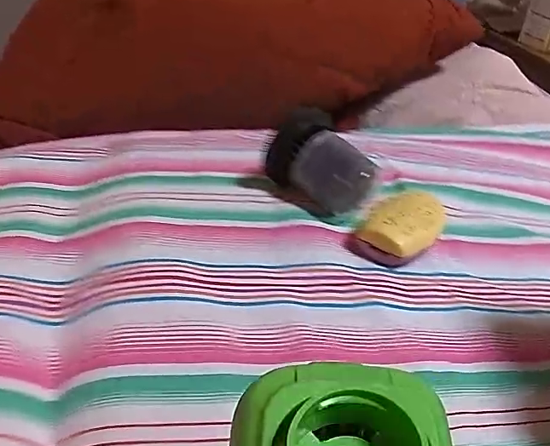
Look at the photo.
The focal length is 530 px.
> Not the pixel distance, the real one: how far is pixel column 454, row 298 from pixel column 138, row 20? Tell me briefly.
Estimated: 39.9 centimeters.
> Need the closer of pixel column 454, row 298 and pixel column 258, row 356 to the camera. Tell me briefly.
Pixel column 258, row 356 is in front.
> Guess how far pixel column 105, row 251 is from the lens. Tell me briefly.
28.5 centimeters.
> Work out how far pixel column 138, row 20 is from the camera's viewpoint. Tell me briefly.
48.7 centimeters, roughly.
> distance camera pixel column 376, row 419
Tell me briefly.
Estimated at 10.1 centimeters.
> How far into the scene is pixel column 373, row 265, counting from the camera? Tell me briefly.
It's 29.8 centimeters away.
